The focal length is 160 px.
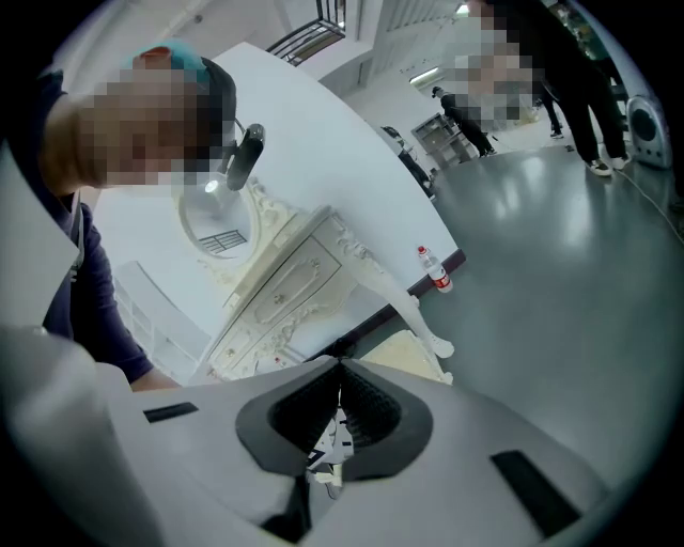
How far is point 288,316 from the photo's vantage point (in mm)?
507

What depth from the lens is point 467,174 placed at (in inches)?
67.27

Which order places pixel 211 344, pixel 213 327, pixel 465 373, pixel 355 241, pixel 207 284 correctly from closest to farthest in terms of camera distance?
pixel 355 241 < pixel 465 373 < pixel 211 344 < pixel 207 284 < pixel 213 327

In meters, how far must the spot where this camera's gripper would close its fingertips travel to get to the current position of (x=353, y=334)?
1.029

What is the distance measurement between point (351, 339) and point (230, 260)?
36.48 inches

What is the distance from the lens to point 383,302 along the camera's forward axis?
3.228 feet

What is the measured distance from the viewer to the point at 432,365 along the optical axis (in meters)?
0.275

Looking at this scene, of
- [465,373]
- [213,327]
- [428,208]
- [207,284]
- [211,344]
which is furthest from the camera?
[213,327]

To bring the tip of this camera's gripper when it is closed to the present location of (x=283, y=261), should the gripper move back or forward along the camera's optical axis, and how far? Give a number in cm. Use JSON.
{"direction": "forward", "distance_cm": 30.8}

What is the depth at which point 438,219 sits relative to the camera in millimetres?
791

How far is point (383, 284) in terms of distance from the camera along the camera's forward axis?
45.4 centimetres

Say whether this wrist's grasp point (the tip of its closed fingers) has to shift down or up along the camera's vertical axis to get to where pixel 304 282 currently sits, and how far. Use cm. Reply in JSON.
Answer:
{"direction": "up", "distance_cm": 3.3}

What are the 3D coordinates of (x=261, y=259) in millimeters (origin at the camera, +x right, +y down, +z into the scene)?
(-384, -77, 712)

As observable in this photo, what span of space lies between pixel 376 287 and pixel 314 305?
192mm

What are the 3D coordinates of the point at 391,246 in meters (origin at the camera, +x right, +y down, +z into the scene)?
(0.268, -0.159, 0.845)

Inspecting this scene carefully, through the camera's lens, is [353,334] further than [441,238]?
Yes

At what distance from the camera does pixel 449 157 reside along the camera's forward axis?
2.724m

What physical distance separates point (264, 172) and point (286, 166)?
12.0 cm

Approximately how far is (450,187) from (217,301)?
287.0 cm

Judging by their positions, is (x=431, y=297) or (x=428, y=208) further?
(x=431, y=297)

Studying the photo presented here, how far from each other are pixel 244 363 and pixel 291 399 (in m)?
0.752

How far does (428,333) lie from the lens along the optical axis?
22.26 inches

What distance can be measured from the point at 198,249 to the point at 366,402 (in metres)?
1.133

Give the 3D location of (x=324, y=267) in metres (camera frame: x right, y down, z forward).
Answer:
(-0.050, -0.021, 0.438)

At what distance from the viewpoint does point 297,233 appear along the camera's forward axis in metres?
0.383

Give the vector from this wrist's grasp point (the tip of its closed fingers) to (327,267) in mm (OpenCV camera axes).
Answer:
(-34, -74, 334)

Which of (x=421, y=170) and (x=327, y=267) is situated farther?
(x=421, y=170)
